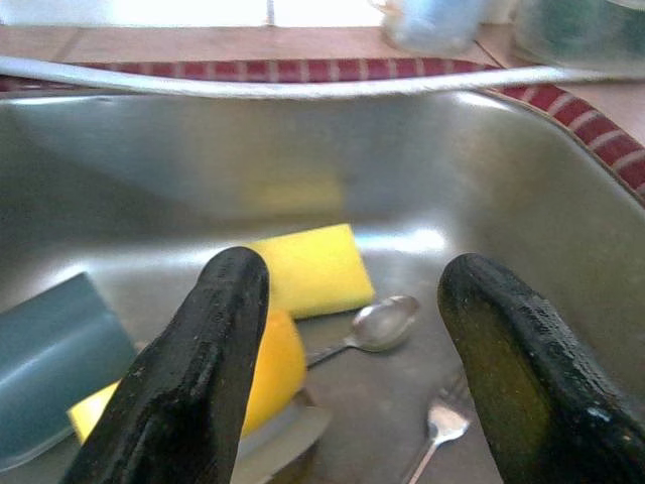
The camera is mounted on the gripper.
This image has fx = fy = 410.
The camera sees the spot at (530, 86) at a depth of 248 millimeters.
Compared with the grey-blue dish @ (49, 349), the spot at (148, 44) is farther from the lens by 68 millimeters.
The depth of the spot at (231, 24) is 298 millimeters.
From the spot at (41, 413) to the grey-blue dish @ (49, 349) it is 32 millimeters.
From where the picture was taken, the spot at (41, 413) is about 202 millimeters away.
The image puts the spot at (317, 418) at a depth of 212 millimeters.
